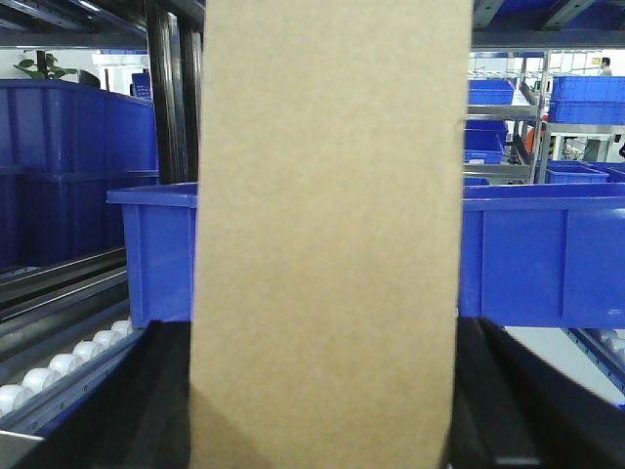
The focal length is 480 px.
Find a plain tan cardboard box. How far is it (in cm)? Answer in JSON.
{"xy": [333, 114], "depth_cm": 8.3}
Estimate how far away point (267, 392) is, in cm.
8.6
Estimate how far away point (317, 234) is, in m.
0.084
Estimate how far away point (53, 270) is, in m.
0.770
